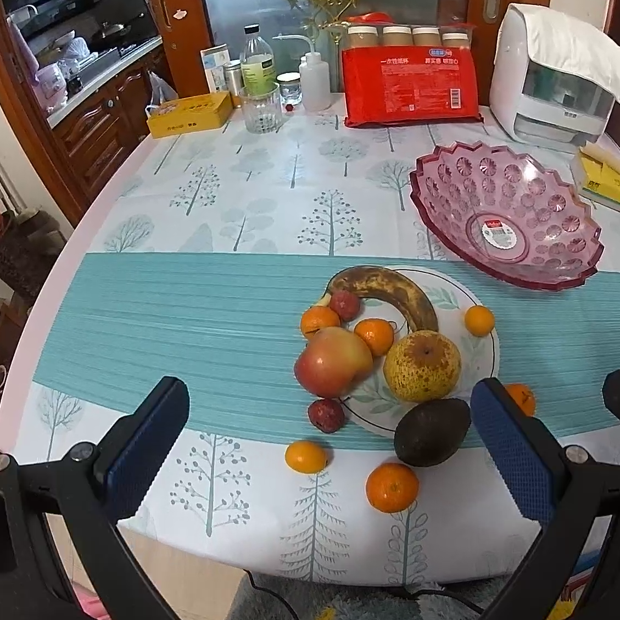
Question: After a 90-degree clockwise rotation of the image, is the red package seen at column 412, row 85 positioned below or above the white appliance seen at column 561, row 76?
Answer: Above

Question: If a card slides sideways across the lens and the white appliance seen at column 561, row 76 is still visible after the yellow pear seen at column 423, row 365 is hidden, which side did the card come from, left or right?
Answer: Left

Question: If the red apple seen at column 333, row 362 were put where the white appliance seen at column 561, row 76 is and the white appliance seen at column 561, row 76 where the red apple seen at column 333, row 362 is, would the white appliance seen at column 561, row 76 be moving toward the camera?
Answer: Yes

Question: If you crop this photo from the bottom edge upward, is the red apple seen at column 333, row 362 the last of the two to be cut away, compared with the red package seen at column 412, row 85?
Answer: No

